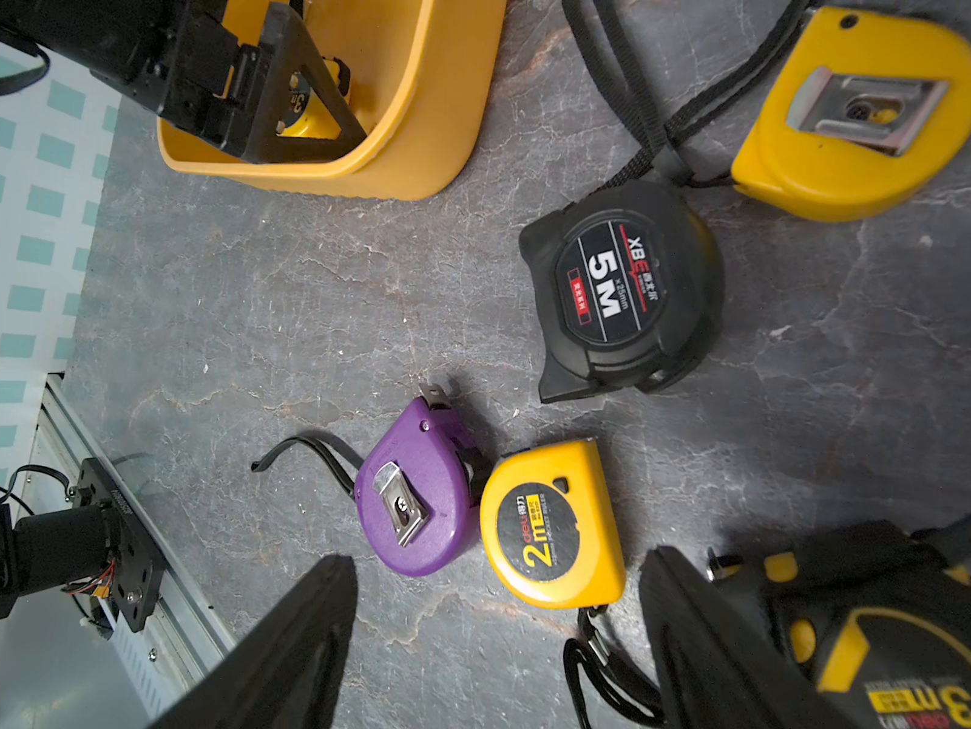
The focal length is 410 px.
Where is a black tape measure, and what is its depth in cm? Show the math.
Position in the image: (621, 256)
Edge pixels: (536, 300), (722, 275)
Apparent span = sqrt((722 - 536)**2 + (300 - 275)**2) = 188 px
Real span ~ 6.3 cm
Distance = focal length * real span / apparent span = 410 * 6.3 / 188 = 13.7 cm
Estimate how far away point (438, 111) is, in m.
0.19
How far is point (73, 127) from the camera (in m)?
0.51
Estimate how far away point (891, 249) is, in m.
0.14
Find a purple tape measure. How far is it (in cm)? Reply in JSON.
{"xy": [423, 474], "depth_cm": 19.3}
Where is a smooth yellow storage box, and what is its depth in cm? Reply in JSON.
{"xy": [419, 51], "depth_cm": 16.8}
